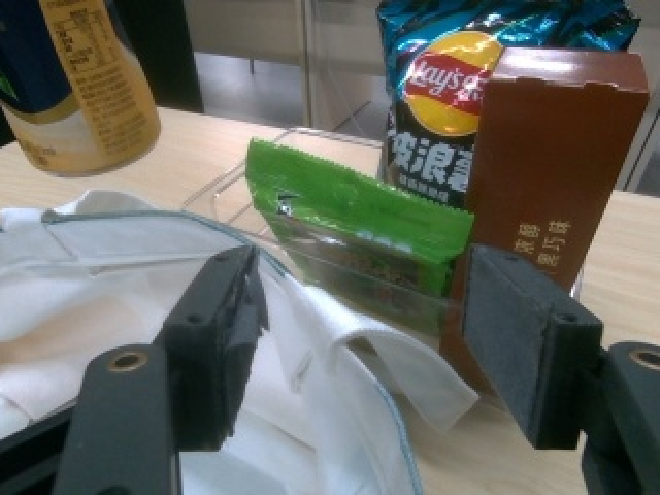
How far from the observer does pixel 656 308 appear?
1.099ft

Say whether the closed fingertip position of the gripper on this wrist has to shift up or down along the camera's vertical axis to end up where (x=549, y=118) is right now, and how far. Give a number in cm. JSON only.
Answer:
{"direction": "up", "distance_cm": 5.4}

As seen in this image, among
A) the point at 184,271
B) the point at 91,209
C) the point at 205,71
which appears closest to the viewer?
the point at 184,271

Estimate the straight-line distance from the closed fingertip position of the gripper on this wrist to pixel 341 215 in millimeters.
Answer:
107

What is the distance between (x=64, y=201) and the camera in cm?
47.8

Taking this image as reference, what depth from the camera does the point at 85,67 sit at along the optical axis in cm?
16.6

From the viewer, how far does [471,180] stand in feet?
0.627

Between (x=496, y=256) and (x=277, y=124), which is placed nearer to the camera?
(x=496, y=256)

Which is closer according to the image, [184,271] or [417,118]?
[184,271]

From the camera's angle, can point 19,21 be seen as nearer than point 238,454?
Yes

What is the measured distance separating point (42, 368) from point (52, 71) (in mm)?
179

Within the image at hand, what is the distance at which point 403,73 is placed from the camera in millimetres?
266

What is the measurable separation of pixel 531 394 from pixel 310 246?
0.191 m

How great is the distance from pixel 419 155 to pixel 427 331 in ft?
0.342

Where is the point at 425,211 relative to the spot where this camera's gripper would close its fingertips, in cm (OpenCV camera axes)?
(3.5, -2.2, 8.2)

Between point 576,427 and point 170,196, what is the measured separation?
0.462 meters

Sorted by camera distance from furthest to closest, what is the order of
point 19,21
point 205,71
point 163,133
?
point 205,71 → point 163,133 → point 19,21

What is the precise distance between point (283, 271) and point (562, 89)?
0.380 ft

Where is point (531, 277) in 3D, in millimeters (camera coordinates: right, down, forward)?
(38, 6, 85)

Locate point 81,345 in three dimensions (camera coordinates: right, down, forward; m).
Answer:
(-0.158, 0.062, 0.281)

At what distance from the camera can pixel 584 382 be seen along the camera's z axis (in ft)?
0.234

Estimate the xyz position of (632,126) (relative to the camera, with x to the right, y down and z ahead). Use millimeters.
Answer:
(105, -42, 157)

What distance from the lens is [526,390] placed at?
0.255ft

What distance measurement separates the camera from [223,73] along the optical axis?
2680 mm

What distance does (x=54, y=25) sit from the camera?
0.155m

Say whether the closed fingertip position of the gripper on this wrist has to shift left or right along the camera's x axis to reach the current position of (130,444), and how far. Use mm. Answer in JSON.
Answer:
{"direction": "left", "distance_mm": 29}

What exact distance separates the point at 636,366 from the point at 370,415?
81mm
